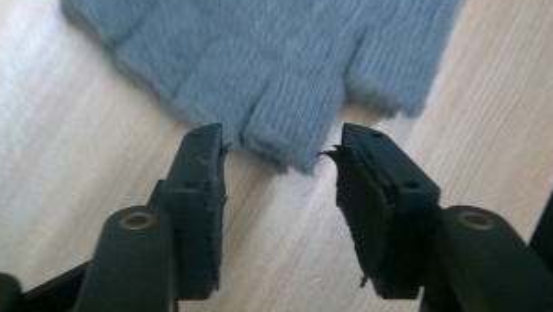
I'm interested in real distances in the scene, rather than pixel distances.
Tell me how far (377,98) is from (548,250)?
0.118 metres

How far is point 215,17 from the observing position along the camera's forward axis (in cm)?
14.0

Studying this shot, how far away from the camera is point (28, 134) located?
125 millimetres

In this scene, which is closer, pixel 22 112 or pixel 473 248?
pixel 473 248

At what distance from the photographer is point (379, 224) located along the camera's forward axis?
0.267ft

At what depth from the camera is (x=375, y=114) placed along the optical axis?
154mm

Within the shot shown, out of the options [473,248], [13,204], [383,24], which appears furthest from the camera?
[383,24]

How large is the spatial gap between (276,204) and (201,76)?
0.171ft

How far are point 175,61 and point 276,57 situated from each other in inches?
1.38

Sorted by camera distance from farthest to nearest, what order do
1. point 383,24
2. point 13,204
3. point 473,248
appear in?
point 383,24
point 13,204
point 473,248

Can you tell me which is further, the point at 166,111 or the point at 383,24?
the point at 383,24

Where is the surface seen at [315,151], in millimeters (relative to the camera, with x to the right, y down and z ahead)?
(13, -2, 141)

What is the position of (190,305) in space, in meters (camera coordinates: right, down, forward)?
(-0.030, 0.051, 0.133)

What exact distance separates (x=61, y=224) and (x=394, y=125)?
0.406ft

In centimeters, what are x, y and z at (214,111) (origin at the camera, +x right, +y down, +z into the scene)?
(-2.2, -1.5, 13.6)

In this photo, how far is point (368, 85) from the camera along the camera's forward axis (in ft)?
0.476

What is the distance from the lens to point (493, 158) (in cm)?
16.5

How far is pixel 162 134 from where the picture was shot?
5.31 inches

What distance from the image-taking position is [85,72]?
131mm

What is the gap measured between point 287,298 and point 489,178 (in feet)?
0.310

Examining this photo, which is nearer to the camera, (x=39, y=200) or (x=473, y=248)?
(x=473, y=248)

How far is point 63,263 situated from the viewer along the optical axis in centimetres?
12.4

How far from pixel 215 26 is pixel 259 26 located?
0.015 m
